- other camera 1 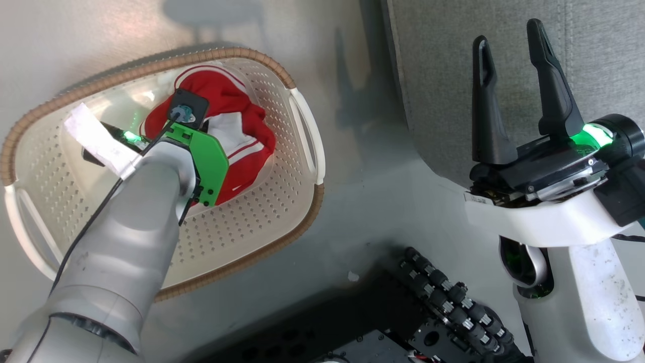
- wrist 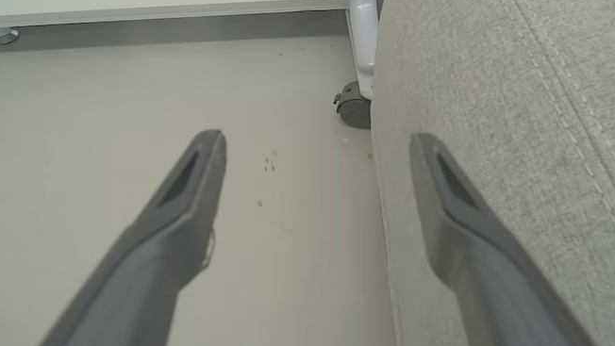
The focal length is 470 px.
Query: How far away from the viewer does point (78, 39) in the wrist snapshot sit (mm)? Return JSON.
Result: {"answer_mm": 750}
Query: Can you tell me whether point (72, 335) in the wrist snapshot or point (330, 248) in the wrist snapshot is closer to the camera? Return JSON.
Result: {"answer": "point (72, 335) in the wrist snapshot"}
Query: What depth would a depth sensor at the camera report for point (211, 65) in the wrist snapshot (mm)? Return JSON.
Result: {"answer_mm": 688}
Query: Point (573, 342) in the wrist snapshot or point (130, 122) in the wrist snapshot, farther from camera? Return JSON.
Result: {"answer": "point (130, 122) in the wrist snapshot"}
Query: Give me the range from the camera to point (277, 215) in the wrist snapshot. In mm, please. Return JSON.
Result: {"answer_mm": 525}
